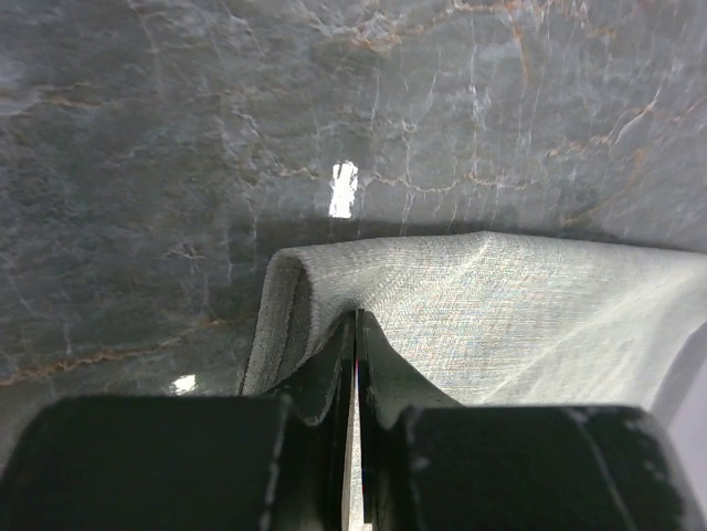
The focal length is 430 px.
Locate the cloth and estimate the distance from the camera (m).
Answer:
[497,310], 0.196 m

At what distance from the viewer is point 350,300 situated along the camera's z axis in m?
0.142

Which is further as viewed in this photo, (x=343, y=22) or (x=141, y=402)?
(x=343, y=22)

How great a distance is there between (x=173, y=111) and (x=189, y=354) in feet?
0.212

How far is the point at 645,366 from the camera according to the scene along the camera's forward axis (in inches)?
15.31

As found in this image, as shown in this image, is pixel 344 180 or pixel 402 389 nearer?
pixel 402 389

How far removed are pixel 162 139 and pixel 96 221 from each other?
2.3 centimetres

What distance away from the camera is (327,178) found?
125 mm

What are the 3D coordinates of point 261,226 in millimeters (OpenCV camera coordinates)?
(-27, -11, 118)

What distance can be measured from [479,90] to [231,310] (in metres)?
0.109

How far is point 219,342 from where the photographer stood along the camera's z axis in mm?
125

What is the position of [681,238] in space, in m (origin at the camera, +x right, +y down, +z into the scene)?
(0.246, -0.022, 0.328)

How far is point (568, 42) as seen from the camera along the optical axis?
0.164 meters

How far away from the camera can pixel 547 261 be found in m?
0.199

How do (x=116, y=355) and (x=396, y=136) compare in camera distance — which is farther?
(x=396, y=136)

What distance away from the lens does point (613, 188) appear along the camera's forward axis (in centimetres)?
23.2

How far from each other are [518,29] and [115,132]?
13.1cm

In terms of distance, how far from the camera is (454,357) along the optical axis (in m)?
0.196
